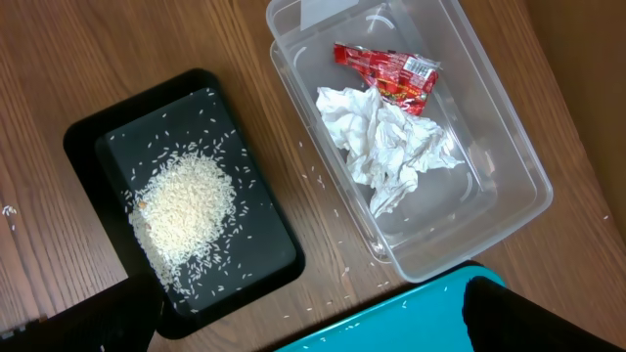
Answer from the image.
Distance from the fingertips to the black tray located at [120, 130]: 39 centimetres.
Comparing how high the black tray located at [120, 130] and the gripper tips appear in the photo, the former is higher.
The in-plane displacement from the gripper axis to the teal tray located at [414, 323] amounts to 13 centimetres right and 28 centimetres down.
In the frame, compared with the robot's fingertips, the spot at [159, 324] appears lower.
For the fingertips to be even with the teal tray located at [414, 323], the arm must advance 22 centimetres.
